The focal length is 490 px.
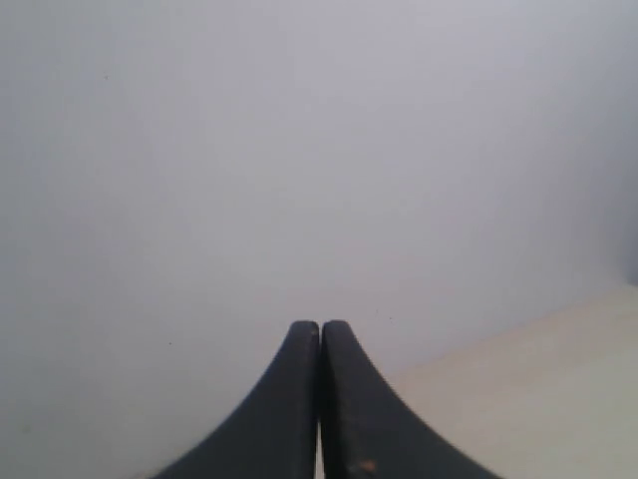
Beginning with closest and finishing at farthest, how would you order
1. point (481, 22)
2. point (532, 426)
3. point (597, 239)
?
point (532, 426)
point (481, 22)
point (597, 239)

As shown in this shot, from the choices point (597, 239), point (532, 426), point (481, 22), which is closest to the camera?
point (532, 426)

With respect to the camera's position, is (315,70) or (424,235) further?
(424,235)

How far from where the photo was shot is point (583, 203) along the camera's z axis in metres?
0.656

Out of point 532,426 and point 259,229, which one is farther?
point 259,229

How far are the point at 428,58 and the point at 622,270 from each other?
1.311 ft

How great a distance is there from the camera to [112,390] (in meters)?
0.651

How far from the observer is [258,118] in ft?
1.853

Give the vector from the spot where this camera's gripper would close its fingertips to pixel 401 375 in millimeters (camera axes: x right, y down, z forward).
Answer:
(113, 180, 556)

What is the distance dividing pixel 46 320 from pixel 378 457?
2.196 ft

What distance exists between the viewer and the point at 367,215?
2.083 feet

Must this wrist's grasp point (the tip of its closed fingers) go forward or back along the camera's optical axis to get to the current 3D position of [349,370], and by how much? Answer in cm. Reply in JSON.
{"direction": "back", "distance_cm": 2.9}

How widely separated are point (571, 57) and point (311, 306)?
1.480ft

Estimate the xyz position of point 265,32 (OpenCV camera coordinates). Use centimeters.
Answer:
(-5.6, -20.1, 53.0)

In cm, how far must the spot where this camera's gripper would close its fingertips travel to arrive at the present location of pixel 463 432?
46.6

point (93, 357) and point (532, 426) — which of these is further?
point (93, 357)

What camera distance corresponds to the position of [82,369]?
0.641 m

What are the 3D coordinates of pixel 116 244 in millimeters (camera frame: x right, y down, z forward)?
(-249, 31, 611)

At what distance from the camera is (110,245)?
611 mm

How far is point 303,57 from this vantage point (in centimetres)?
54.9

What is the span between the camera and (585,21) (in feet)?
1.962

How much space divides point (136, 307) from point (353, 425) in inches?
24.10

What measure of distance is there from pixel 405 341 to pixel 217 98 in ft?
1.316

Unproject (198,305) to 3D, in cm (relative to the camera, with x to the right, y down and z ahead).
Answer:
(-15.4, 11.2, 63.9)

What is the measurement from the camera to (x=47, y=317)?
62.6 centimetres

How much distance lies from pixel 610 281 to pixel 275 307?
1.509ft

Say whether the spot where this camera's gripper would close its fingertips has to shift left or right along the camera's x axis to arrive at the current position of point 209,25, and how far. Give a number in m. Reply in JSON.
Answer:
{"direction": "left", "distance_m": 0.114}
